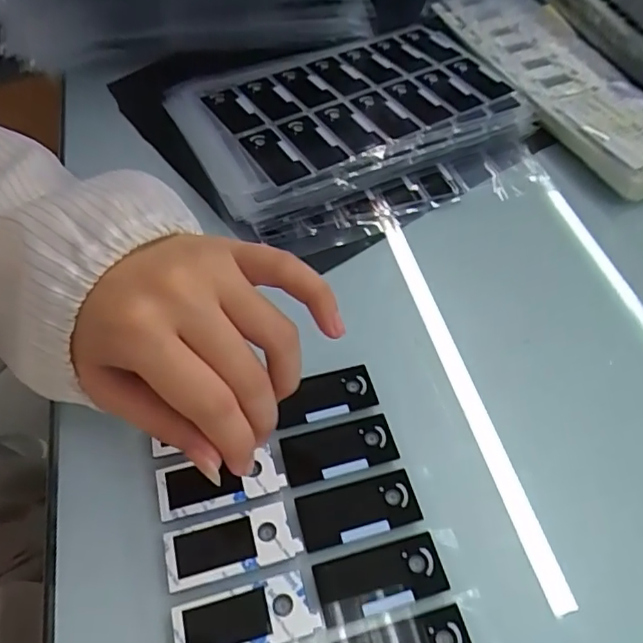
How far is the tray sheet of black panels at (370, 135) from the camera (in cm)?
44.1
